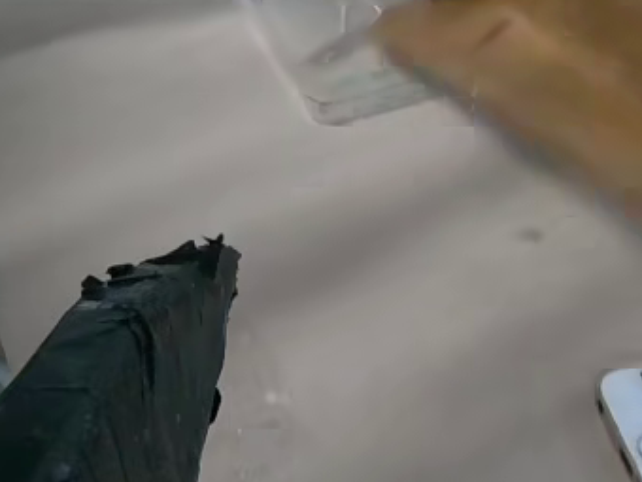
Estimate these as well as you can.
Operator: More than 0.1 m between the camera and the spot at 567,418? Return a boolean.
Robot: true
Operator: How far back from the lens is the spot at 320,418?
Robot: 0.233 m
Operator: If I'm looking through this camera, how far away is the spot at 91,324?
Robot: 0.075 m
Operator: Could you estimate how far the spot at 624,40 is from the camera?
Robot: 0.307 m
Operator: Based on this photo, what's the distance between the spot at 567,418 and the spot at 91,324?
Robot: 0.185 m
